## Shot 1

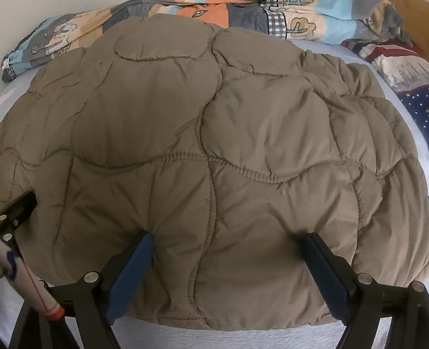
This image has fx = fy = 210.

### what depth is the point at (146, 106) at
11.9 centimetres

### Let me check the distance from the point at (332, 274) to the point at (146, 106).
13.0 centimetres

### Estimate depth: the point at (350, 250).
9.9 centimetres

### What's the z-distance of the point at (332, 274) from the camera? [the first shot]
6.8 centimetres

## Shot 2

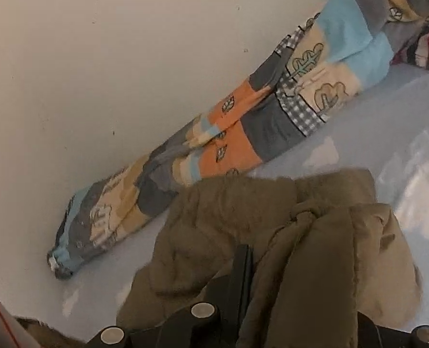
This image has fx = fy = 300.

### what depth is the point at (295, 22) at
97.9 centimetres

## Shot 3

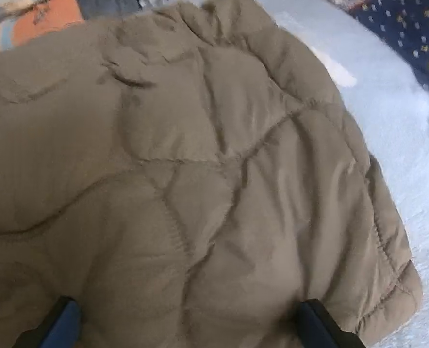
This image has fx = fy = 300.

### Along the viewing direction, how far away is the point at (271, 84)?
15.9 centimetres

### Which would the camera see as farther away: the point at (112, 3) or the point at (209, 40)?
the point at (112, 3)

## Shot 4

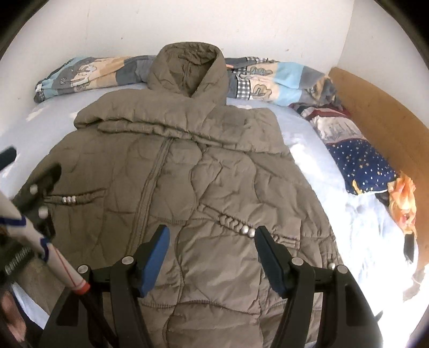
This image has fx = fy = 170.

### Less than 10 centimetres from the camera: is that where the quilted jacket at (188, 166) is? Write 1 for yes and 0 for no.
0

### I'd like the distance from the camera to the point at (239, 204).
20.6 centimetres

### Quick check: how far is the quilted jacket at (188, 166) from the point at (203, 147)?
6.1 centimetres

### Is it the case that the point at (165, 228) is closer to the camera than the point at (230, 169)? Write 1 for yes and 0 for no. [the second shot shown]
1

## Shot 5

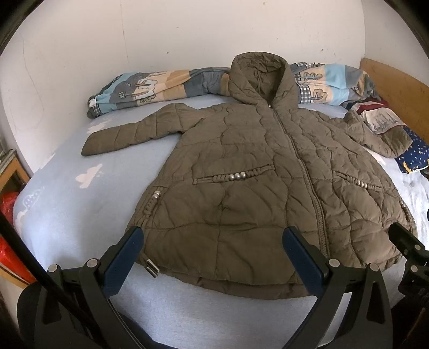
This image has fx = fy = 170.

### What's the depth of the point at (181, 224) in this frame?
19.5 centimetres

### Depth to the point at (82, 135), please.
55.5 centimetres

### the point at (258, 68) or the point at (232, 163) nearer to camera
the point at (232, 163)

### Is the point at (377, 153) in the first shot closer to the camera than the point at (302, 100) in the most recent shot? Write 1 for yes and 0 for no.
1

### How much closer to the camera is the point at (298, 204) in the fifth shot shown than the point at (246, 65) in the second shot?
90.2 centimetres

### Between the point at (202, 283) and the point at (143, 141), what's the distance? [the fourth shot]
23.7 centimetres

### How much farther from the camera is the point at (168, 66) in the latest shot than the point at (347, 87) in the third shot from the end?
71.5 centimetres

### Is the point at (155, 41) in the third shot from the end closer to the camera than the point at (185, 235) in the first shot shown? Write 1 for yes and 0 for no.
0

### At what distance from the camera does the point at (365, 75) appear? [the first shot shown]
19.1 centimetres

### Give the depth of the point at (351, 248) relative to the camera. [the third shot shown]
10.8 centimetres

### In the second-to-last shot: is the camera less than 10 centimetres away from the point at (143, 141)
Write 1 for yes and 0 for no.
0

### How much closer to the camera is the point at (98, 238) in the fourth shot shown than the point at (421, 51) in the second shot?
39.0 centimetres

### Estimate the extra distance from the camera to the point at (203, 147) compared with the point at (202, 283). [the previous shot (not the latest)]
14.7 centimetres

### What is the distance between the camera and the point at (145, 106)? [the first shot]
11.9 centimetres

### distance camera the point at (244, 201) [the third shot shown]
11.9 centimetres

